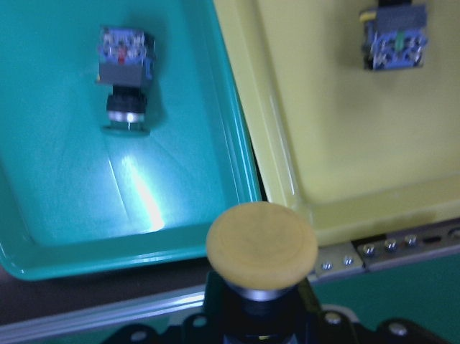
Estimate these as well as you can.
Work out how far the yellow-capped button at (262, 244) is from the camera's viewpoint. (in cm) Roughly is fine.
The camera is 12 centimeters from the yellow-capped button at (262, 244).

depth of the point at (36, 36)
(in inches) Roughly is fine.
The depth is 11 inches.

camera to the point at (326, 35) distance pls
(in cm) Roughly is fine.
The camera is 25 centimeters from the point at (326, 35).

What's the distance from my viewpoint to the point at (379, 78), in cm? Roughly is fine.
That's 25 centimeters.

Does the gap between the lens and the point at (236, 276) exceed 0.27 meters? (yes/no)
no

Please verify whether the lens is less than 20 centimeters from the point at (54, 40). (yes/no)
no

